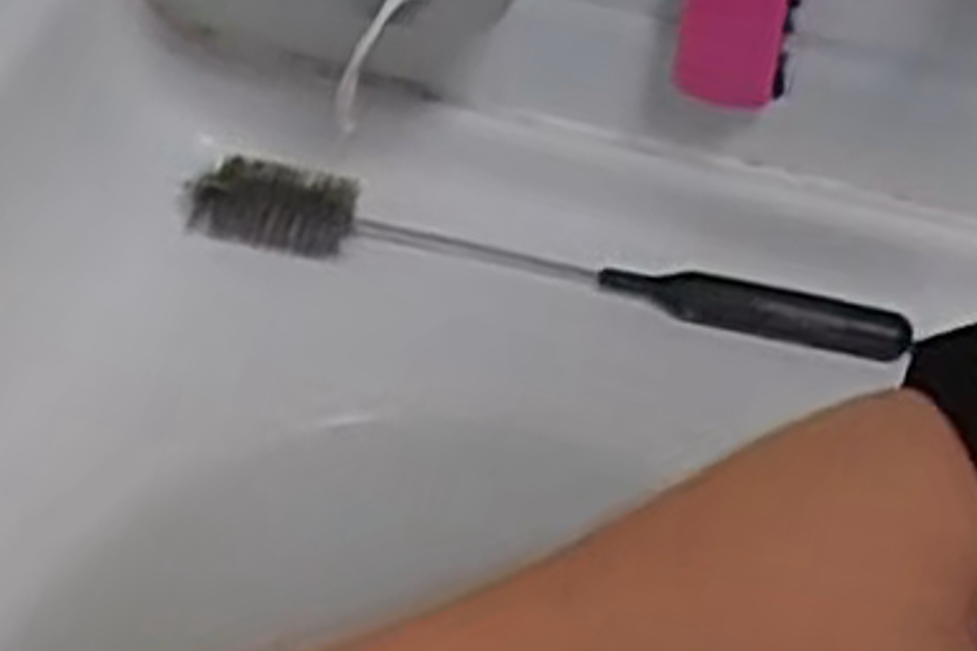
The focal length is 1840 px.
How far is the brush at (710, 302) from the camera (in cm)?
73.5
